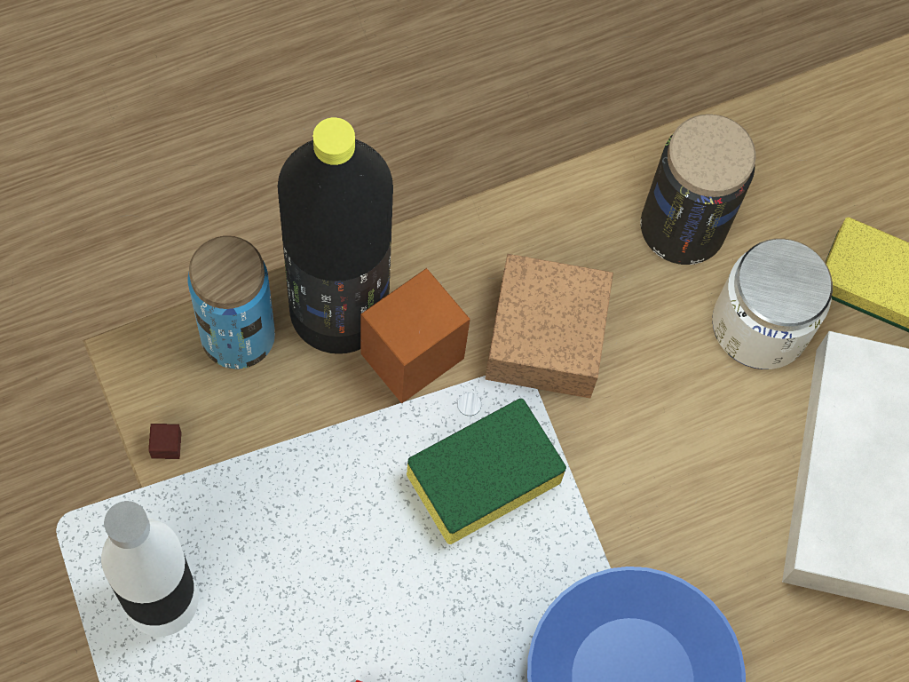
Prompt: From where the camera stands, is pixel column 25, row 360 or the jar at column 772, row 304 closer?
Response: jar at column 772, row 304

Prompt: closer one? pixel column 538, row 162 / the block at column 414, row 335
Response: block at column 414, row 335

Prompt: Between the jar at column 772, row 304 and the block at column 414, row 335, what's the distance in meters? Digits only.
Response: 0.30

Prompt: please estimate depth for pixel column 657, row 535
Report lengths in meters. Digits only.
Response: 1.44

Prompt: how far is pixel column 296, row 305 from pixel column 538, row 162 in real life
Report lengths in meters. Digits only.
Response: 0.94

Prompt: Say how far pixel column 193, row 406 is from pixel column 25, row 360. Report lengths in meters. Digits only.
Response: 0.78

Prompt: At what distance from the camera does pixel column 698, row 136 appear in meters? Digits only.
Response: 1.42

